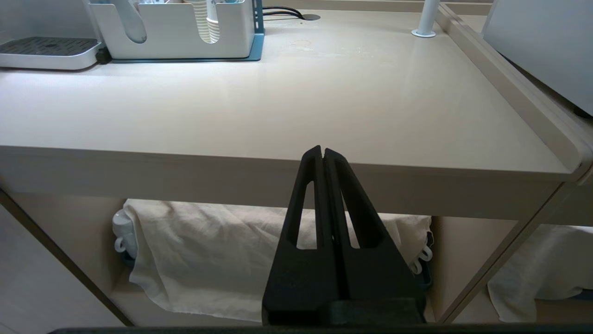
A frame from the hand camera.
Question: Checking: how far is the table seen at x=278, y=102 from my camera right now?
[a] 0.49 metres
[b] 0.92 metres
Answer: a

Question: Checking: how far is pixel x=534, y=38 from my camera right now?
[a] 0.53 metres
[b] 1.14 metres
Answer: a

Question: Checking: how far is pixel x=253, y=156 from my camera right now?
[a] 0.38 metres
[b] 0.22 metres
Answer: a

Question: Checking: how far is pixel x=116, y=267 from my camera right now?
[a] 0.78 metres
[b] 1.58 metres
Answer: a

